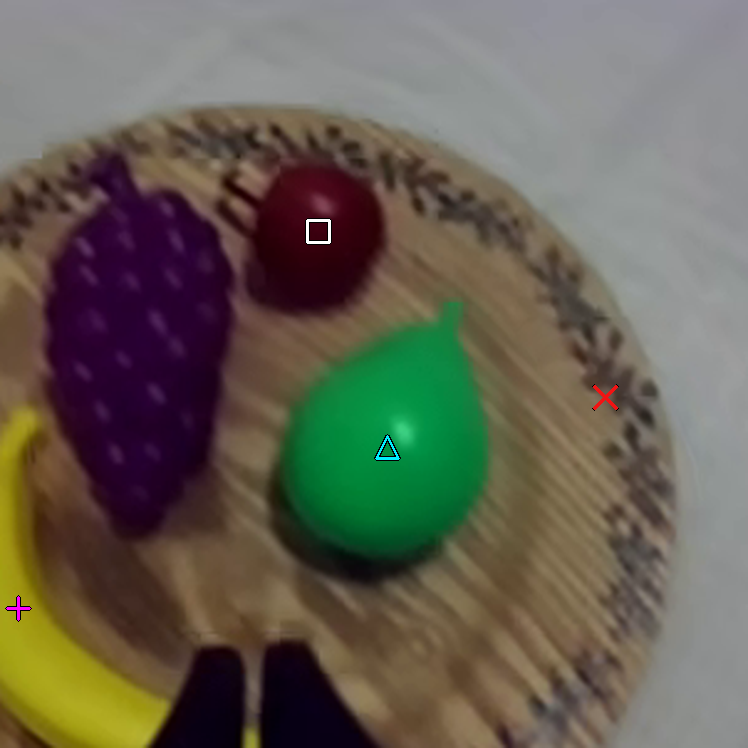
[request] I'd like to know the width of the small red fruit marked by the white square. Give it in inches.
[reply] 1.9 in
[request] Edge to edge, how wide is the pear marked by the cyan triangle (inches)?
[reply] 2.7 in
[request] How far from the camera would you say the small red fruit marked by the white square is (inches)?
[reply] 13.2 in
